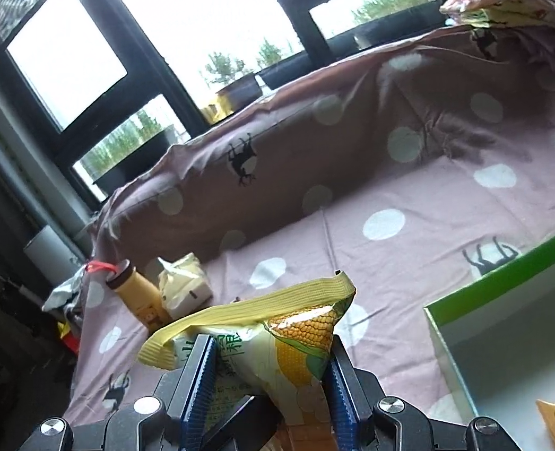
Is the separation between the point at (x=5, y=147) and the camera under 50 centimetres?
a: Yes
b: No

b

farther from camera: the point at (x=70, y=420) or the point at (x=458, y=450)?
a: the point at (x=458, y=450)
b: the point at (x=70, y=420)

b

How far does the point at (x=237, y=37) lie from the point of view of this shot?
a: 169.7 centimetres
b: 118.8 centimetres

b

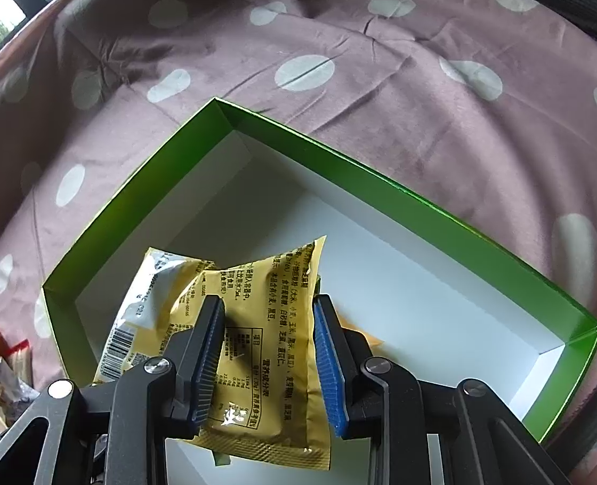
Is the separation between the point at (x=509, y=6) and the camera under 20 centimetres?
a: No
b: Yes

a

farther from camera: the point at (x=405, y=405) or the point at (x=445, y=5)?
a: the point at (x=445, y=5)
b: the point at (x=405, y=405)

a

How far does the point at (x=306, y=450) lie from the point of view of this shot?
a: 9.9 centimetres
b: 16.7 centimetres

a

